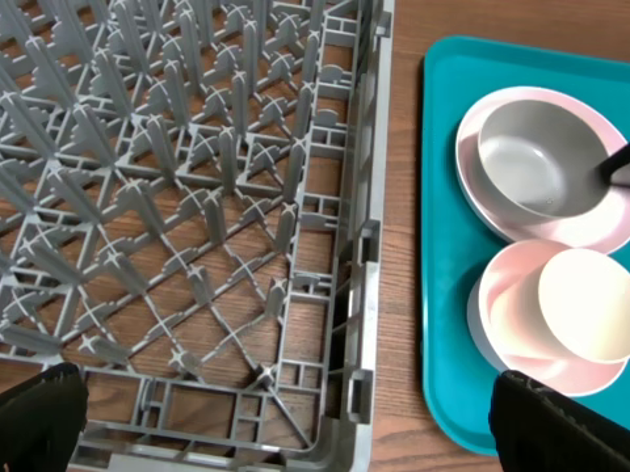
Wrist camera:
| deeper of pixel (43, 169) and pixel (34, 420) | pixel (43, 169) |
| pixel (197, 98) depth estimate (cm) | 40.8 |
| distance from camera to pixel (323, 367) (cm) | 32.5 |
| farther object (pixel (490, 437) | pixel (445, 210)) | pixel (445, 210) |
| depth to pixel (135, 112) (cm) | 38.0 |
